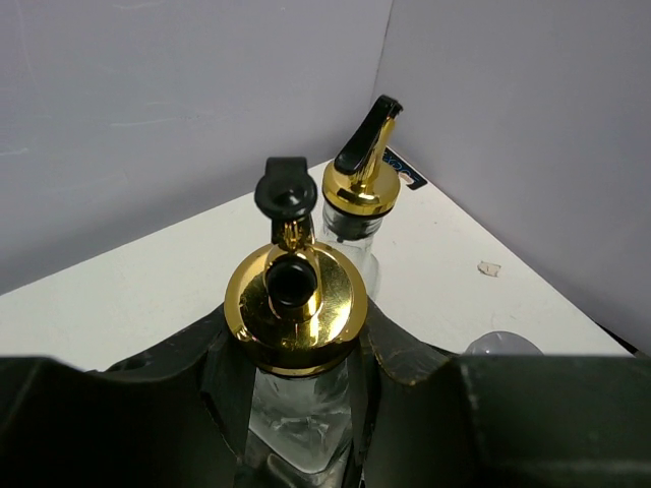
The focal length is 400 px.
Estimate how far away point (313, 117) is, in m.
0.576
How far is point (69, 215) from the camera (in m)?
0.440
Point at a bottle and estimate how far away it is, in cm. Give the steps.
Position in the image: (295, 302)
Endpoints: (228, 322), (363, 322)
Size in pixels = 363 - 228 = 135 px
Physical size ~ 3.5 cm
Distance = focal length * physical size / size in pixels = 400 * 3.5 / 135 = 10.4 cm
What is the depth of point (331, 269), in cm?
11.6
